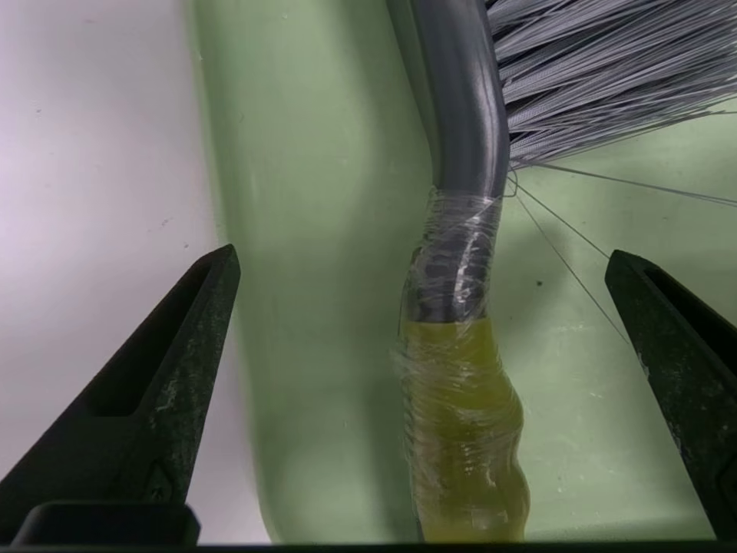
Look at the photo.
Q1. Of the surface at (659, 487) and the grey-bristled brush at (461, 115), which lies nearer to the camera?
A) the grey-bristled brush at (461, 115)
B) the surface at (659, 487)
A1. A

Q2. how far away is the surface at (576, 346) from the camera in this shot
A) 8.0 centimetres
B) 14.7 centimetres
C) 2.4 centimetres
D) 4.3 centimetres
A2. B

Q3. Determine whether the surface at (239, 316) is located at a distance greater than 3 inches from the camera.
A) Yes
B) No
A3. A

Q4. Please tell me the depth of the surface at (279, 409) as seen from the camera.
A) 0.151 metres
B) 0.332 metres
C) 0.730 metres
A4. A

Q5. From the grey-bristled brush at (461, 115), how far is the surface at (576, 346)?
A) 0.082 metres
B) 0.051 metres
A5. A

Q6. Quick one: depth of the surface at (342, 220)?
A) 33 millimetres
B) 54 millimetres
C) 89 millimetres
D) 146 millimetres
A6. D

